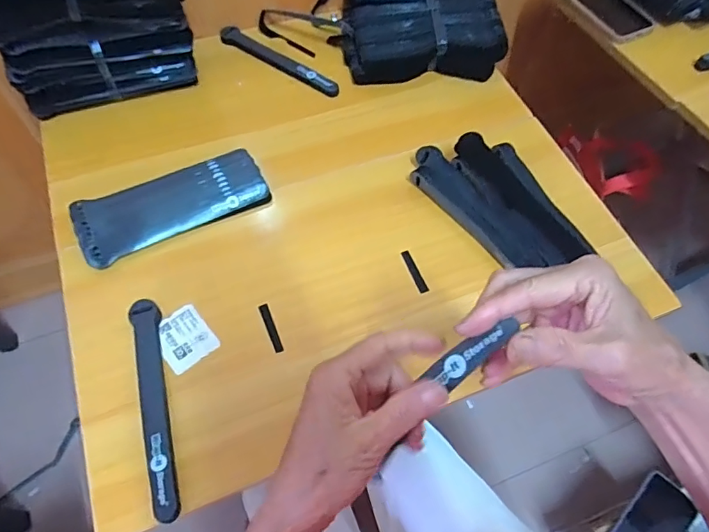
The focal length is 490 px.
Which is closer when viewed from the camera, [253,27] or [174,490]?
[174,490]

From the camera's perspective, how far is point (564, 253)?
49.9 cm

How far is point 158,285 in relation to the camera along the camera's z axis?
50.7 cm

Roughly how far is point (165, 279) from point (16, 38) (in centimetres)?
30.0

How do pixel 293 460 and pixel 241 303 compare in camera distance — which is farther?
pixel 241 303

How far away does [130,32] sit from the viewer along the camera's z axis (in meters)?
0.58

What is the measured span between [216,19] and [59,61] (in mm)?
234

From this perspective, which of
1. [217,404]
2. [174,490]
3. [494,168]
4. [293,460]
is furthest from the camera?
[494,168]

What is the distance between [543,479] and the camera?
877 millimetres

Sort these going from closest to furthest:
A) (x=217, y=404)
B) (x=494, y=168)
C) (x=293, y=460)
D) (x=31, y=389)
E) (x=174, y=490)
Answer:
(x=293, y=460), (x=174, y=490), (x=217, y=404), (x=494, y=168), (x=31, y=389)

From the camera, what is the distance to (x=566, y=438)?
89.8cm

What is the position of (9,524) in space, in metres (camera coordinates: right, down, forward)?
(-0.573, 0.429, 0.807)

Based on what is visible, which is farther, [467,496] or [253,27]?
[253,27]

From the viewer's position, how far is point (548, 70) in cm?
91.3

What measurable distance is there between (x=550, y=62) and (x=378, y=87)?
422 mm

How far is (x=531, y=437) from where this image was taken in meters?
0.92

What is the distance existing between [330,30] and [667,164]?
2.340 feet

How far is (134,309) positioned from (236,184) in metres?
0.18

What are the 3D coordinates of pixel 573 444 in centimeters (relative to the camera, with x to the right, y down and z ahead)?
(41.0, 33.4, 89.1)

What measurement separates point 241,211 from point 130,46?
0.24m

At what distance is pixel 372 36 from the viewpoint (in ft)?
2.14

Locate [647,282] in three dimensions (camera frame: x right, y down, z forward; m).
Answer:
(0.330, 0.019, 0.540)

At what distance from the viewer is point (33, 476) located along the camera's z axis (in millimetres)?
888
